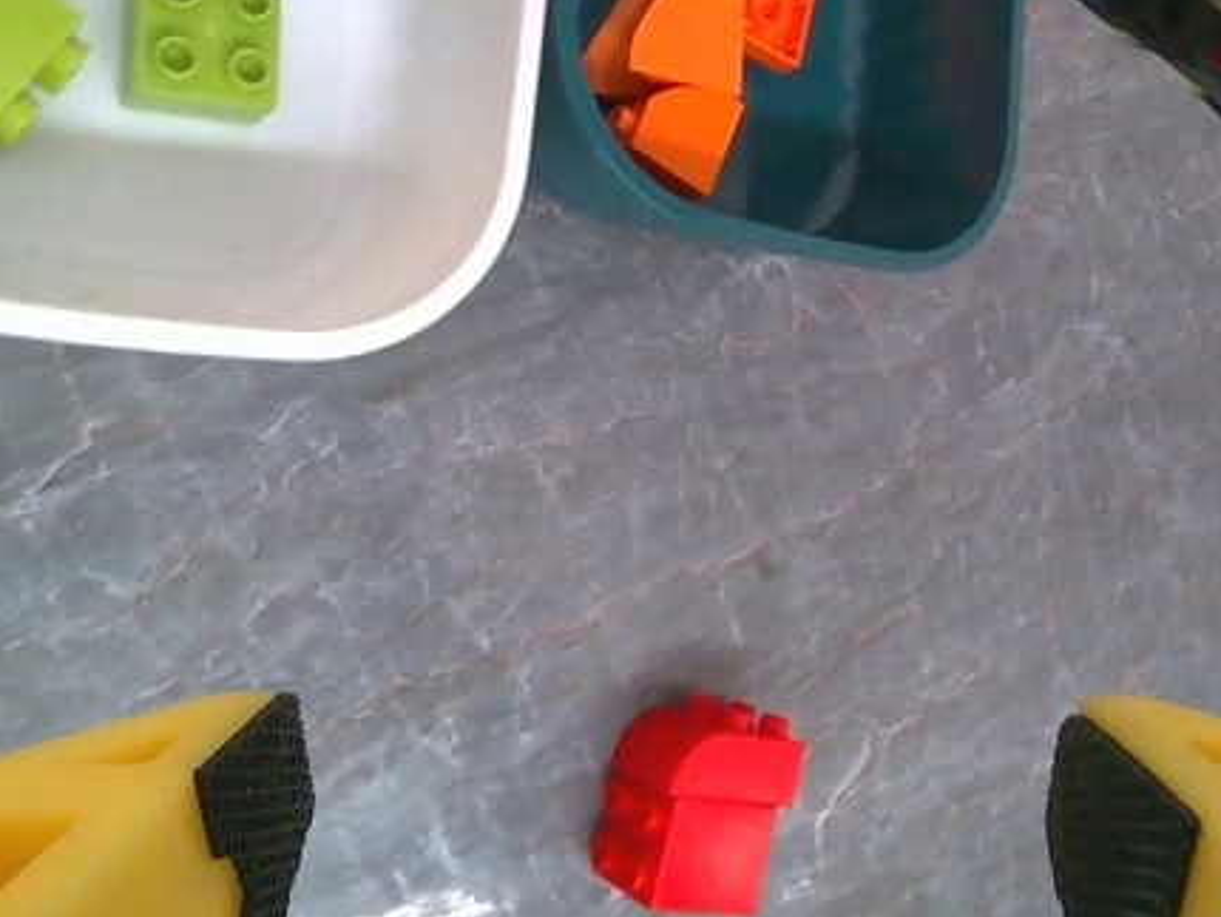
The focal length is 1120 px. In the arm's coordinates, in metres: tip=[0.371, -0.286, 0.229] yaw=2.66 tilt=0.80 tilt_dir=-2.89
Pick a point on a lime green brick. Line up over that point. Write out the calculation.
Lime green brick: at (1, 41)
Where the gripper would land: (146, 529)
Error right in the image ≈ -0.034 m
Error up in the image ≈ 0.103 m
Image right, in the arm's axes = (cos(yaw), sin(yaw)) = (cos(2.66), sin(2.66)) = (-0.886, 0.463)
Image up, in the arm's axes = (-sin(yaw), cos(yaw)) = (-0.463, -0.886)
Move = error right × image right + error up × image up = -0.034 × (-0.886, 0.463) + 0.103 × (-0.463, -0.886) = (-0.018, -0.107) m
Target = tip + move = (0.371, -0.286) + (-0.018, -0.107) = (0.353, -0.393) m
Distance to move = √((-0.018)² + (-0.107)²) = 0.109 m
Already lined up (within 0.02 m)? 0.109 ≥ 0.02, so no
